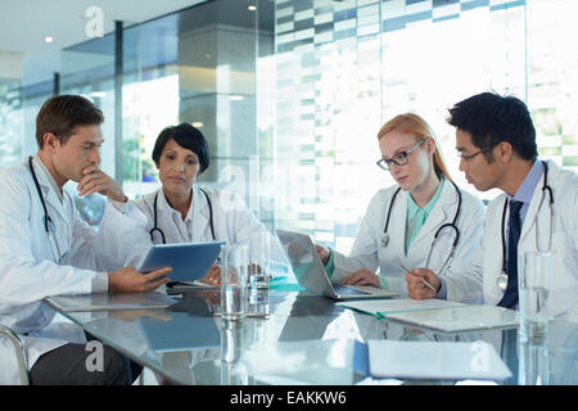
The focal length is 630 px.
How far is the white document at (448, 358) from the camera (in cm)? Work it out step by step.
Edges: (368, 362), (505, 364)
True size ~ 26.3 cm
Size in the image = sqrt((505 - 368)**2 + (364 - 362)**2) = 137 px
Depth = focal length * true size / size in the image = 630 * 26.3 / 137 = 120.9 cm
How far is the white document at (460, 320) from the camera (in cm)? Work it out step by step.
Edges: (391, 320), (515, 310)
True size ~ 33.0 cm
Size in the image = sqrt((515 - 391)**2 + (320 - 310)**2) = 124 px
Depth = focal length * true size / size in the image = 630 * 33.0 / 124 = 167.7 cm
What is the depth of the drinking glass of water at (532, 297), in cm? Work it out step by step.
Edges: (534, 251), (534, 344)
True size ~ 20.9 cm
Size in the image = 344 - 251 = 93 px
Depth = focal length * true size / size in the image = 630 * 20.9 / 93 = 141.6 cm
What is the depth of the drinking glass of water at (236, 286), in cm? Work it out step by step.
Edges: (234, 244), (233, 320)
True size ~ 20.2 cm
Size in the image = sqrt((234 - 233)**2 + (320 - 244)**2) = 76 px
Depth = focal length * true size / size in the image = 630 * 20.2 / 76 = 167.4 cm
